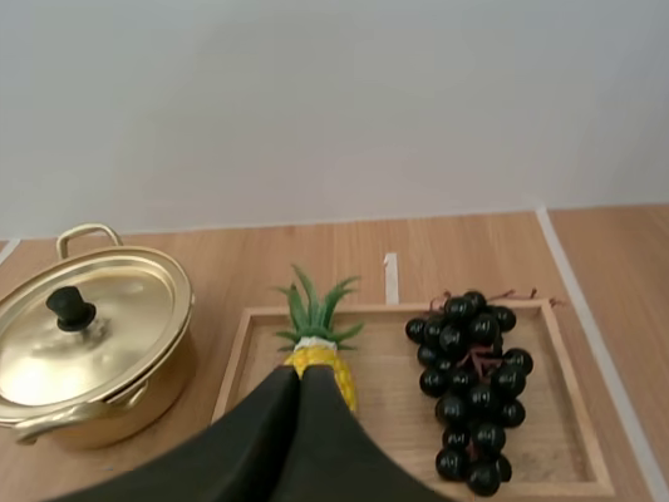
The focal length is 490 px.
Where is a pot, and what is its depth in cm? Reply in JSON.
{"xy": [82, 357], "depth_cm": 34.0}
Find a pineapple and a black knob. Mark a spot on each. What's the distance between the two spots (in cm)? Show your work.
Pineapple: pixel (316, 343), depth ≈ 34.9 cm
Black knob: pixel (75, 313), depth ≈ 35.3 cm
Offset in the image plane ≈ 17.8 cm
Depth offset = 35.3 − 34.9 = 0.4 cm
Straight-line distance = √(offset in the image plane² + depth offset²) = √(17.8² + 0.4²) = 17.8 cm
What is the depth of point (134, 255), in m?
0.421
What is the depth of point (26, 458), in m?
0.365
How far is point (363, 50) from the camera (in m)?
0.422
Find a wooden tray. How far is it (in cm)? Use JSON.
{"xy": [561, 476], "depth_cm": 31.3}
